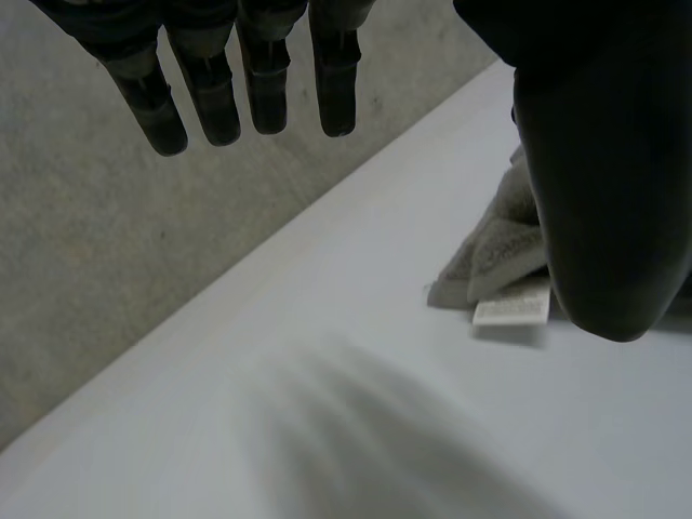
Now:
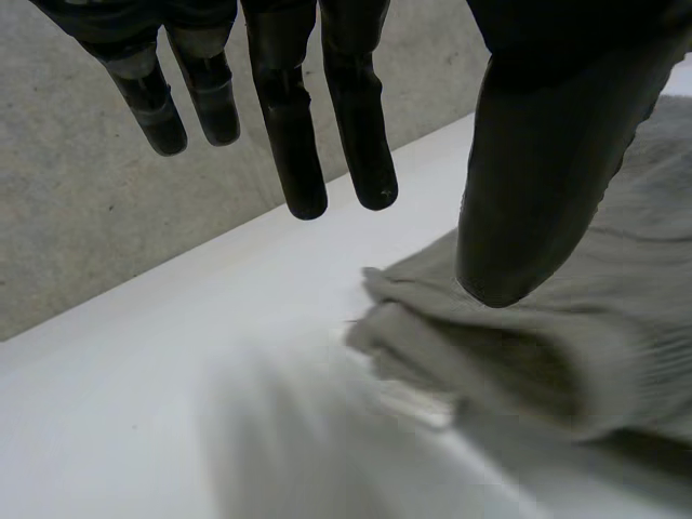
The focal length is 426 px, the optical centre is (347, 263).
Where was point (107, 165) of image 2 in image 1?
[152, 195]
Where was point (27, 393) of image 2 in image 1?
[141, 414]
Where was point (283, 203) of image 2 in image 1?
[316, 200]
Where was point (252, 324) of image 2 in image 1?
[337, 309]
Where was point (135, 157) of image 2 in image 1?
[176, 182]
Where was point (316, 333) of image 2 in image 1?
[404, 302]
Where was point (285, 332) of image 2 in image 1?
[374, 307]
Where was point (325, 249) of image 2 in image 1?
[379, 230]
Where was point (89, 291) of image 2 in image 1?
[157, 317]
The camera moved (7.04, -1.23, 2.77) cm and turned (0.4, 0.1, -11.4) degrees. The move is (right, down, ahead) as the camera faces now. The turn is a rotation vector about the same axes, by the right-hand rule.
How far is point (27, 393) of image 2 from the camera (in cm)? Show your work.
In image 1: (141, 414)
Lens distortion: small
With the camera's turn undone = (141, 414) rotated by (-0.4, -0.1, 11.4) degrees = (113, 374)
Disparity in x = 113 - 27 = 86 px
Pixels from centre = 113 - 347 = -234 px
Depth = (focal length * move right - pixels from centre * move ahead) / disparity = (426 * 7.04 - (-234) * 2.77) / 86 = (2999.04 - (-648.18)) / 86 = 3647.22 / 86 = 42.4 cm
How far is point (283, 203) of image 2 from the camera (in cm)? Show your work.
In image 1: (316, 200)
Lens distortion: small
With the camera's turn undone = (316, 200) rotated by (-0.4, -0.1, 11.4) degrees = (328, 198)
Disparity in x = 328 - 283 = 45 px
Pixels from centre = 328 - 347 = -19 px
Depth = (focal length * move right - pixels from centre * move ahead) / disparity = (426 * 7.04 - (-19) * 2.77) / 45 = (2999.04 - (-52.63)) / 45 = 3051.67 / 45 = 67.8 cm
